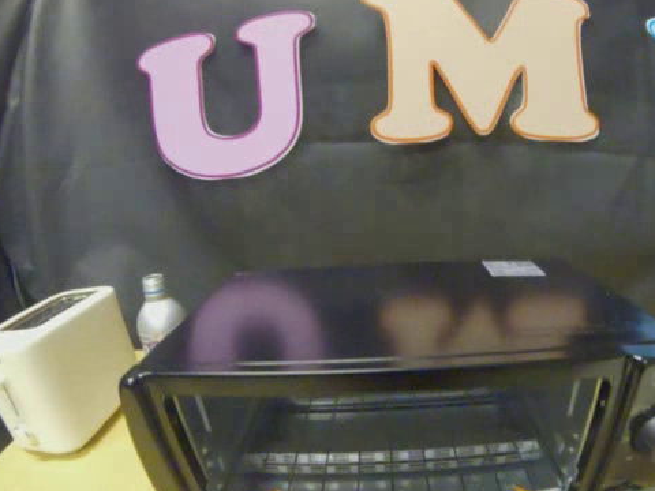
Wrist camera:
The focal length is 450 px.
How far back from the lens is the spot at pixel x=291, y=439?
=> Looks like 32.0 centimetres.
How far back from the lens is the spot at pixel x=302, y=90?
=> Looks like 63.9 centimetres.
How far back from the lens is the spot at pixel x=523, y=12?
=> Looks like 55.6 centimetres.
How far back from the lens is the spot at pixel x=612, y=222?
=> Looks like 60.2 centimetres.
How far back from the lens is the spot at pixel x=489, y=362?
=> Looks like 18.0 centimetres.
